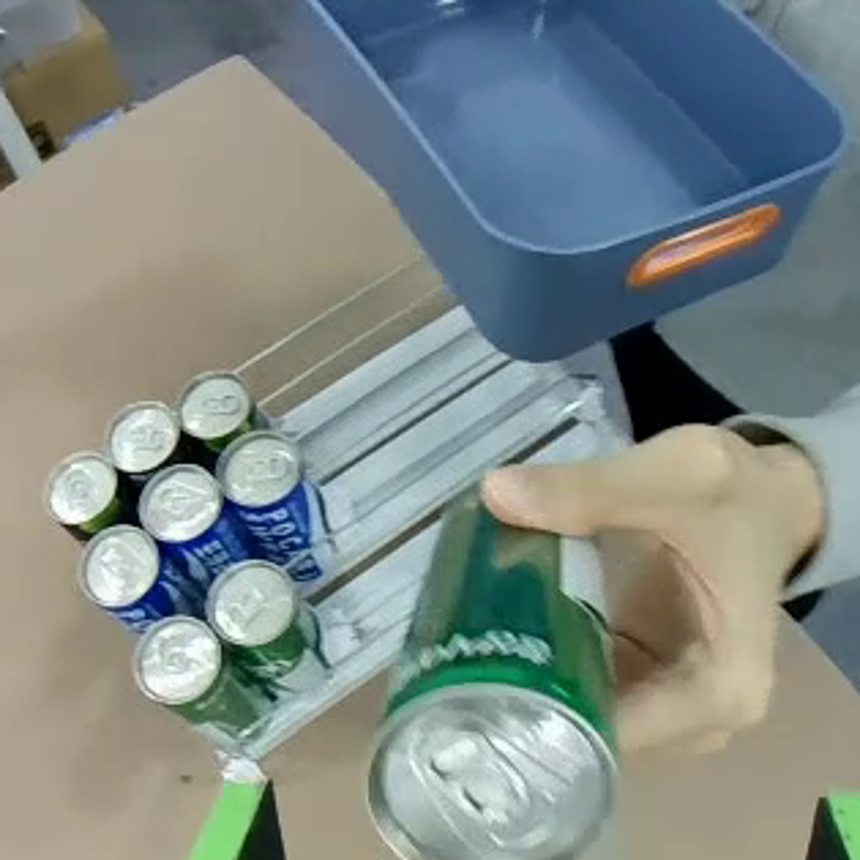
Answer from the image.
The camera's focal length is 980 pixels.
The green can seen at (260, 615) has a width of 5.0 centimetres.
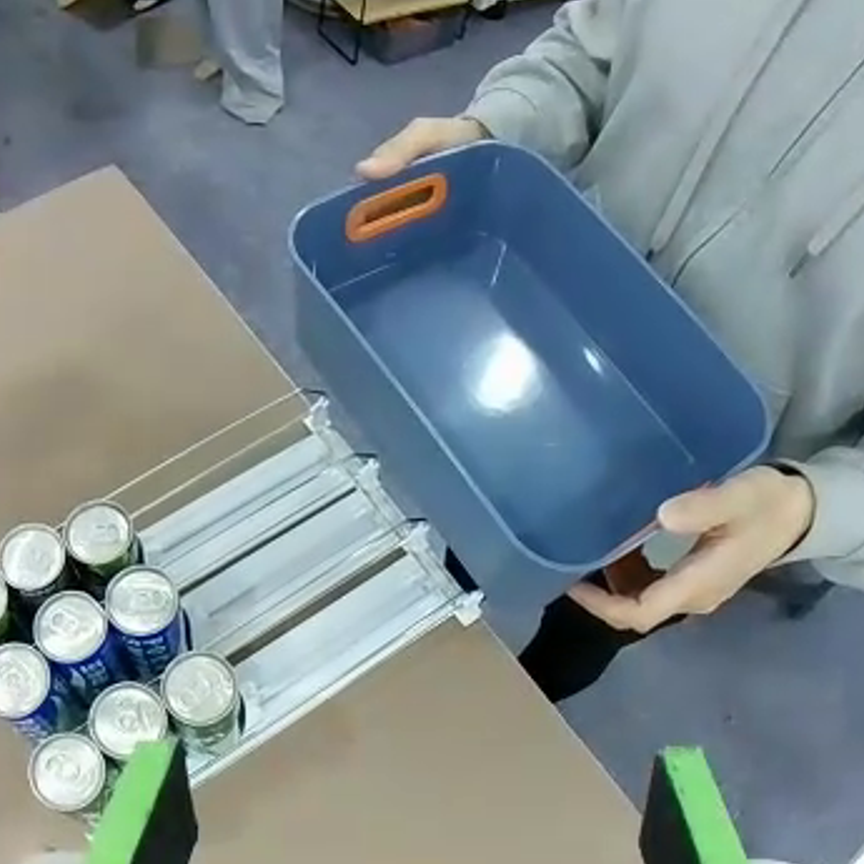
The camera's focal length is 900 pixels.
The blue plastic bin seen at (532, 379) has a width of 28.8 centimetres.
